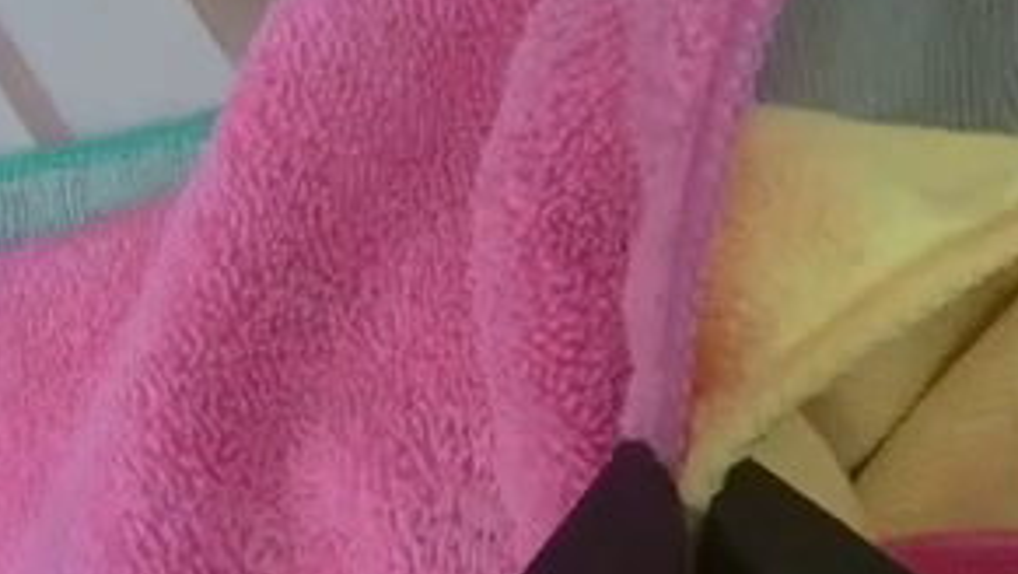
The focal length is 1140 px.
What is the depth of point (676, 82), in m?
0.13
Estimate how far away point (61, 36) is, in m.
0.22
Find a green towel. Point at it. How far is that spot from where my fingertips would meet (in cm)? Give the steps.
Where the fingertips would meet: pixel (672, 478), depth: about 10.9 cm
Green towel: pixel (8, 197), depth: about 22.6 cm
Ahead = object depth - fingertip depth = 22.6 - 10.9 = 11.7 cm
Right of the fingertips: about -12.1 cm
Down from the fingertips: about -3.6 cm
Straight-line distance = sqrt(ahead^2 + right^2 + down^2) = sqrt(11.7^2 + (-12.1)^2 + (-3.6)^2) = 17.2 cm
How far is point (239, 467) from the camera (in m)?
0.19
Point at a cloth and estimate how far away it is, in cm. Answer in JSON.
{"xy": [155, 477], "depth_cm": 18.4}
